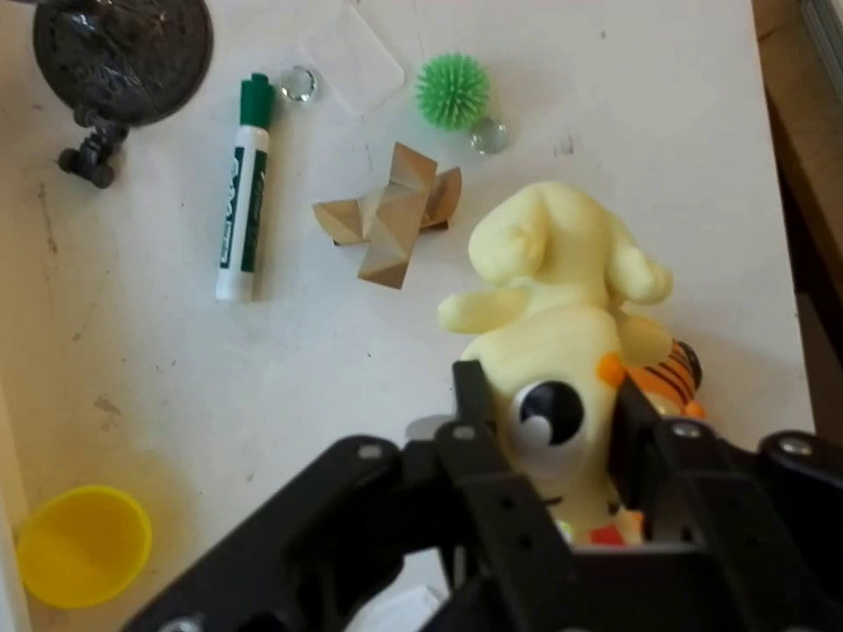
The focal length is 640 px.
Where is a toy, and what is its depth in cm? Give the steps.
Position in the image: (453, 84)
Edges: (416, 92), (488, 92)
Size in the image = 488 - 416 = 72 px
Real size: about 3.7 cm
Depth = focal length * real size / size in the image = 640 * 3.7 / 72 = 32.9 cm
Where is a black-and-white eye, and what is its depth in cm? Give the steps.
Position in the image: (547, 409)
Edges: (537, 476), (551, 381)
Size in the image = sqrt((551 - 537)^2 + (476 - 381)^2) = 96 px
Real size: about 2.2 cm
Depth = focal length * real size / size in the image = 640 * 2.2 / 96 = 14.7 cm
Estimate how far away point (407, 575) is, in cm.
36.3
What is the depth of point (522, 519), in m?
0.10
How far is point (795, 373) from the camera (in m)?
0.36
